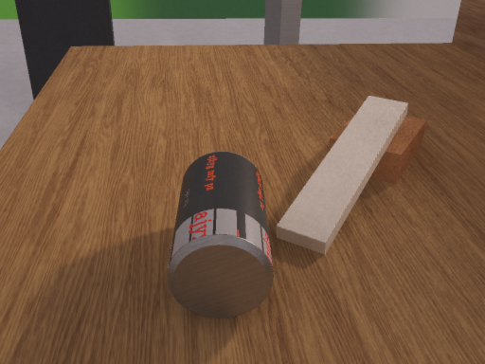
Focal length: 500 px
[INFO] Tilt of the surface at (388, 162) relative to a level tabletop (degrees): 90 degrees
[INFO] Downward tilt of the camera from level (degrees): 29 degrees
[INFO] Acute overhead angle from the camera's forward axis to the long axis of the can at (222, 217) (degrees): 2 degrees
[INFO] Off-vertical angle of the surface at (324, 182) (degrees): 77 degrees
